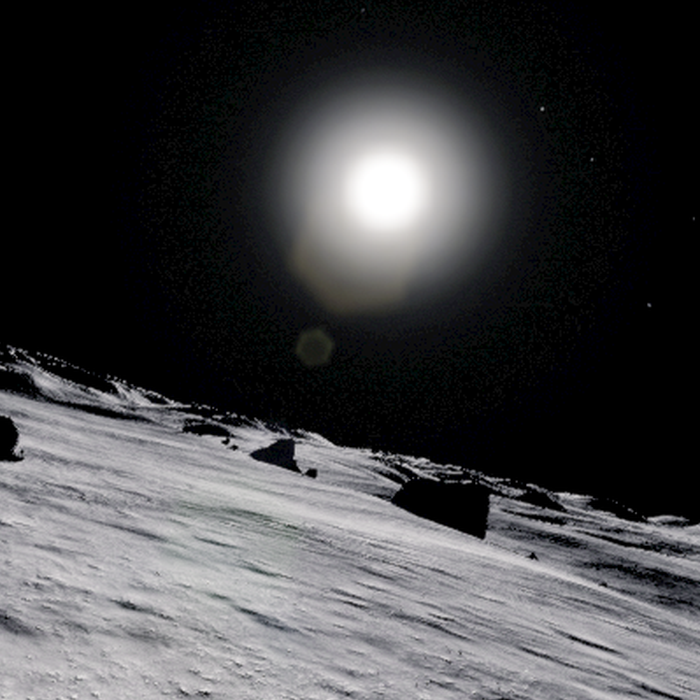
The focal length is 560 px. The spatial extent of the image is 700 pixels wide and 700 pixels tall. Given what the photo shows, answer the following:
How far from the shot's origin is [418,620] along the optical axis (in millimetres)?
11298

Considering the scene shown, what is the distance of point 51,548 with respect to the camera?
9725 millimetres

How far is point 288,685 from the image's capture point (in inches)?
254

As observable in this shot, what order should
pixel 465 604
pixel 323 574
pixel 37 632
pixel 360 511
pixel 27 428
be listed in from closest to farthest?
pixel 37 632 → pixel 323 574 → pixel 465 604 → pixel 360 511 → pixel 27 428

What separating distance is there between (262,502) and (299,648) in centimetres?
2427

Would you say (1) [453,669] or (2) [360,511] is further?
(2) [360,511]

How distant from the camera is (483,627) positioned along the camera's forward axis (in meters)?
12.4

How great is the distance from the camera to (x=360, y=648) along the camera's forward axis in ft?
28.3

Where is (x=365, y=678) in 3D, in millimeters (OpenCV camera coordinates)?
(203, 4554, 7420)

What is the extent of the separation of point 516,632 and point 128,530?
374 inches

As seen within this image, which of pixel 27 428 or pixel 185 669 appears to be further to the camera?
pixel 27 428

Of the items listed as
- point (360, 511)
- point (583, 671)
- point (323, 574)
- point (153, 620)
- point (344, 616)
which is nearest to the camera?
point (153, 620)

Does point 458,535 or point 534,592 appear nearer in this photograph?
point 534,592

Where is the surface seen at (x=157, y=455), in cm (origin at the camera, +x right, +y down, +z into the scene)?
(-2077, 1170, 5765)

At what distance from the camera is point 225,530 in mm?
16901

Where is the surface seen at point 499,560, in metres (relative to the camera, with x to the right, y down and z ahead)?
(8.11, 11.88, 31.08)

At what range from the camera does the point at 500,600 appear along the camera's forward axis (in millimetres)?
16737

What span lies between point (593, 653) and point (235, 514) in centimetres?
1355

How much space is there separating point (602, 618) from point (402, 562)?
22.6 feet

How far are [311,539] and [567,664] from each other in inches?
394

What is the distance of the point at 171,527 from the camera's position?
1512 cm

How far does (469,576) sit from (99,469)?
70.7 feet

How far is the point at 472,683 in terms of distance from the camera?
841 centimetres
